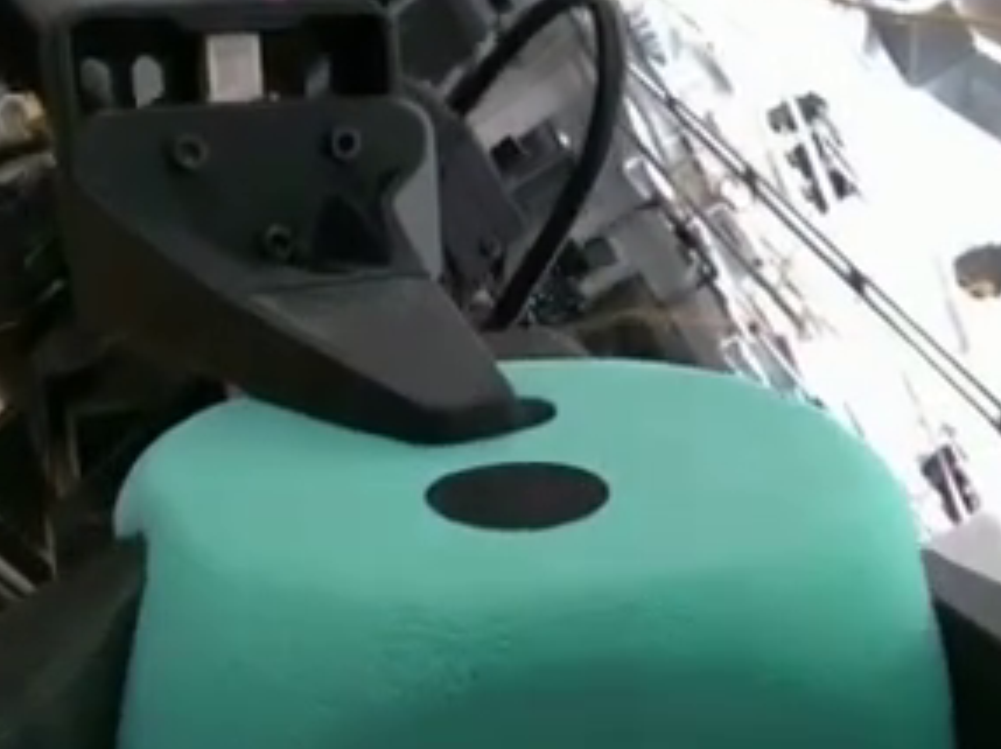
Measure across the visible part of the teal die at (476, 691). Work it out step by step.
True size ~ 6.2 cm
Opposite edges: (127, 691), (946, 691)
Size in the image = 946 - 127 = 819 px
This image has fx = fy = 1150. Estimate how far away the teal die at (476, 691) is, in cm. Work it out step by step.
Distance = focal length * true size / size in the image = 1150 * 6.2 / 819 = 8.7 cm
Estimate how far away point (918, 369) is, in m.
4.584
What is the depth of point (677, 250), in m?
4.933
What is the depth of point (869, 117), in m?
4.639
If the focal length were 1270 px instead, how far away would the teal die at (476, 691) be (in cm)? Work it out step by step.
Distance = focal length * true size / size in the image = 1270 * 6.2 / 819 = 9.6 cm
